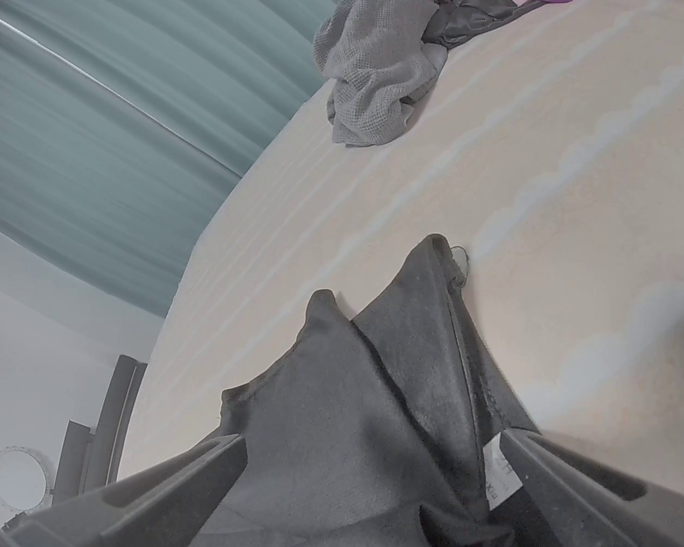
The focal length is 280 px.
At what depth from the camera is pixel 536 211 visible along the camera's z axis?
11.2 cm

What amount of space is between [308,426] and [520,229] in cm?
14.8

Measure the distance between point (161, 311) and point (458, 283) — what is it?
2894mm

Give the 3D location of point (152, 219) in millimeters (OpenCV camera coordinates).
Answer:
(-1329, -396, 1794)

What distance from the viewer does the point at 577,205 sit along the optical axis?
0.10m

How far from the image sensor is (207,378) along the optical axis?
1.098 feet

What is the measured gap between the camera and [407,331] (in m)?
0.12

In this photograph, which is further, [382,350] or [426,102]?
[426,102]

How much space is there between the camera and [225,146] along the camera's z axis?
1.50 metres

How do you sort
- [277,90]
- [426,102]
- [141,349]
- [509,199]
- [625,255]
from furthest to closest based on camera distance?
[141,349] → [277,90] → [426,102] → [509,199] → [625,255]

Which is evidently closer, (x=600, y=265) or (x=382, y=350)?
(x=600, y=265)

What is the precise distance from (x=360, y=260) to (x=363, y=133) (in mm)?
141

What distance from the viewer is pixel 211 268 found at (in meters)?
0.68

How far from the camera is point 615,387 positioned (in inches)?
2.36

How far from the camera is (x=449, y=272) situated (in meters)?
0.12

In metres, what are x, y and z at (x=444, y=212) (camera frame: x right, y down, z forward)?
(0.059, -0.037, 0.158)

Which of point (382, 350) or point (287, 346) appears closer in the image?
point (382, 350)

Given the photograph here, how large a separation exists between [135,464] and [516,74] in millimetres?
934

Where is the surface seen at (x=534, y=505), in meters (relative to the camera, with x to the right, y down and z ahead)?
(0.057, 0.069, 0.057)

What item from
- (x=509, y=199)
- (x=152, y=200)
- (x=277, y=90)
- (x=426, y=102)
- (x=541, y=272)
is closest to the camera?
(x=541, y=272)

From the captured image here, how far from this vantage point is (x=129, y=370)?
6.047 ft

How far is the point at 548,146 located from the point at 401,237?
0.10m

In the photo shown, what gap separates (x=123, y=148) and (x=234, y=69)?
33.42 inches
